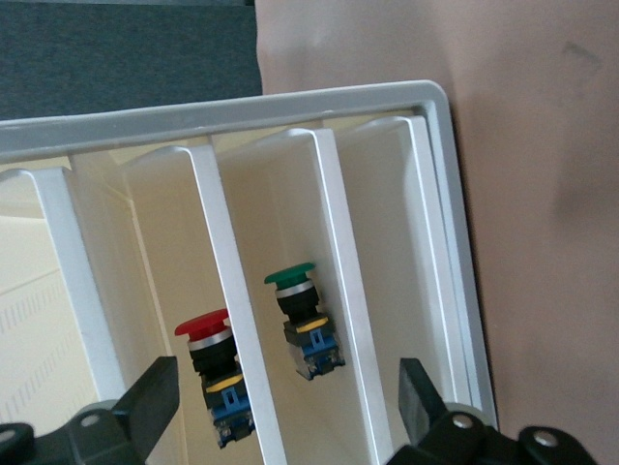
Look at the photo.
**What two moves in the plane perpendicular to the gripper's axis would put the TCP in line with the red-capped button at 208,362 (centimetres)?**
5.4 cm left; 2.2 cm down

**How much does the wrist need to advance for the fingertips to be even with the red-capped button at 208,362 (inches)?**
about 2.6 in

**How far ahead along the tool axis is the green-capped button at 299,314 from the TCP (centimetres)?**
about 10.1 cm

